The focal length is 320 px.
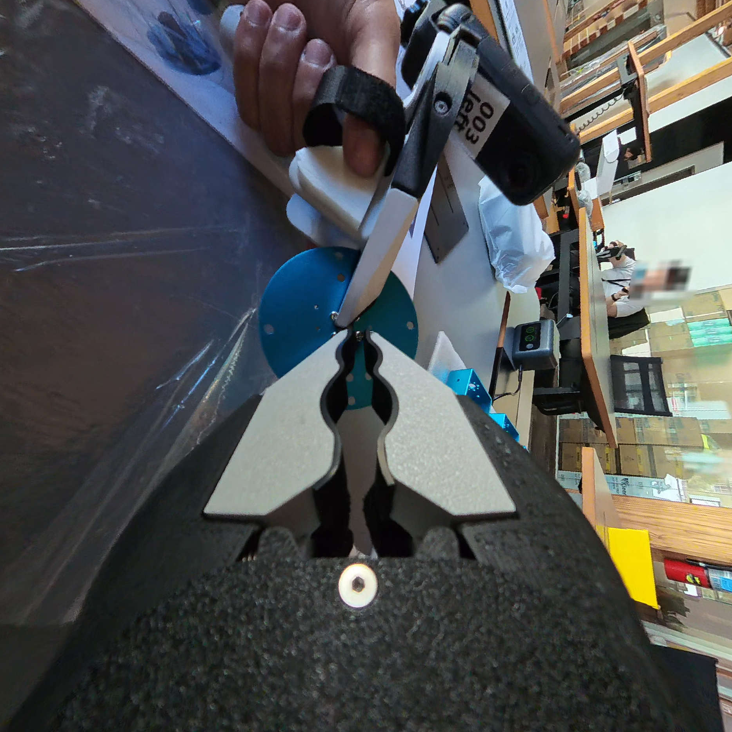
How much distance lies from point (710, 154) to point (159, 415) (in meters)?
7.673

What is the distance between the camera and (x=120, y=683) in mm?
40

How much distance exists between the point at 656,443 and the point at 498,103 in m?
4.500

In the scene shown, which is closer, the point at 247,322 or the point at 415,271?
the point at 247,322

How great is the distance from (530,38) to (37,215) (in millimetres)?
1480

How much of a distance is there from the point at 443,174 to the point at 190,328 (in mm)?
376

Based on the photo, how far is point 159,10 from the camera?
0.161 meters

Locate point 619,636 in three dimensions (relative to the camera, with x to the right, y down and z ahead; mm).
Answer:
(38, 40, 47)

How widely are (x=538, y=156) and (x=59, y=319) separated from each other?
25.2 cm

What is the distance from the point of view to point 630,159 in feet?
11.309

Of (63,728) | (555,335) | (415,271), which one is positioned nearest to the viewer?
(63,728)

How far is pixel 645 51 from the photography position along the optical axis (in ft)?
15.582

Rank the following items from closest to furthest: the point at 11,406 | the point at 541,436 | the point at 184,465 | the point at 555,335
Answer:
the point at 184,465 < the point at 11,406 < the point at 555,335 < the point at 541,436

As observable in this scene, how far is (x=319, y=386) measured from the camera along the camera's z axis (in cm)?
9.9

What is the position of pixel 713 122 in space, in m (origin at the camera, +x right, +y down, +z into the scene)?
(5.043, -3.524, 4.645)

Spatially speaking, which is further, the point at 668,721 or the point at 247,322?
the point at 247,322

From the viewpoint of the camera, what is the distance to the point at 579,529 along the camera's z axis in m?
0.061

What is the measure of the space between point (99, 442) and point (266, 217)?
14.8cm

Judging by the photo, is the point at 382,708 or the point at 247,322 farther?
the point at 247,322

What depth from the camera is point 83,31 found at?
13.6 centimetres

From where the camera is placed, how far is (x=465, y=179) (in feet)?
1.493

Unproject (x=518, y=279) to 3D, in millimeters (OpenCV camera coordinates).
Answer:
(231, -130, 482)

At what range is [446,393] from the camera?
0.097 metres
